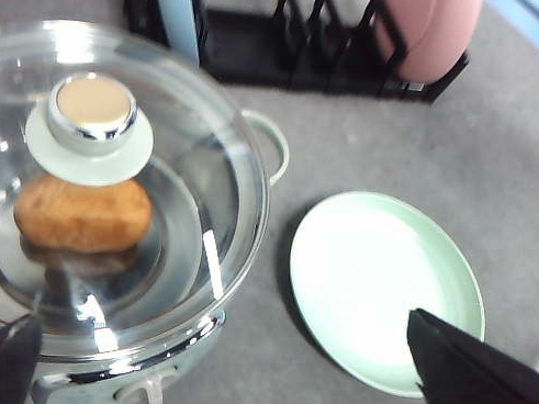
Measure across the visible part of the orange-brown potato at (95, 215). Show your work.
Physical size ≈ 9.4 cm
Endpoints: (13, 210), (151, 219)
Size in pixels = √((151 − 13)² + (219 − 210)²) = 138 px
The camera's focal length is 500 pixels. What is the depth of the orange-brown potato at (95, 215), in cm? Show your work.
Distance from the camera = focal length × physical size / size in pixels = 500 × 9.4 / 138 = 34.1 cm
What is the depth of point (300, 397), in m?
0.42
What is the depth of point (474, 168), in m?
0.63
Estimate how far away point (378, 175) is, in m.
0.58
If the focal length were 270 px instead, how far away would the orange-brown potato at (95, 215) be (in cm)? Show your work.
Distance from the camera = focal length × physical size / size in pixels = 270 × 9.4 / 138 = 18.4 cm
